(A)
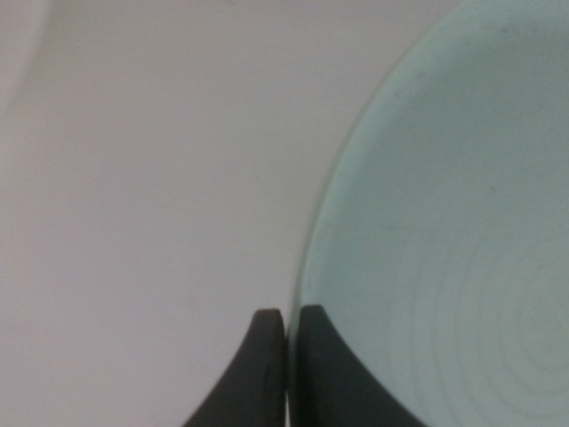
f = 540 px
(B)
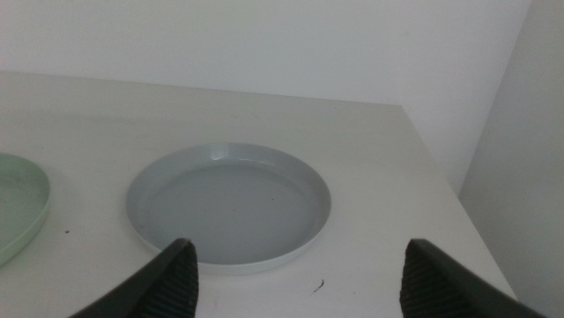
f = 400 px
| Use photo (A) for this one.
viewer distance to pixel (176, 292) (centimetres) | 21.1 |
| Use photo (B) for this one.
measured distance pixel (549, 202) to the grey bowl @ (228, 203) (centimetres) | 41.5 |
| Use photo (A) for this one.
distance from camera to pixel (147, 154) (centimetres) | 21.1 |
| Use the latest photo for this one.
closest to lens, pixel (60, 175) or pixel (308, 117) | pixel (60, 175) |
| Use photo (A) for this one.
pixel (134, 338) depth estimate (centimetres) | 20.7 |
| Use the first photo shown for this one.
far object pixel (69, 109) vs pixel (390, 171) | pixel (69, 109) |
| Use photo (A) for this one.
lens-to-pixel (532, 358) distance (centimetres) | 14.5 |
